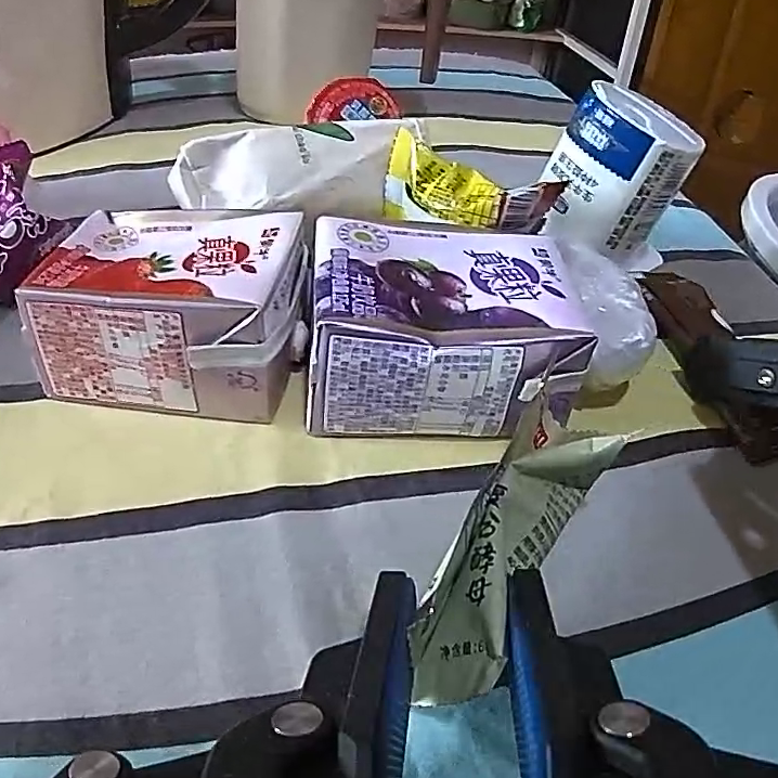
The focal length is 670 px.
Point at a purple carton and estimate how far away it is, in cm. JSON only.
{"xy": [438, 331], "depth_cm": 15.5}
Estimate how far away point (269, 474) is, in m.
0.160
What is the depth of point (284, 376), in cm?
17.2
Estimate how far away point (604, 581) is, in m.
0.151
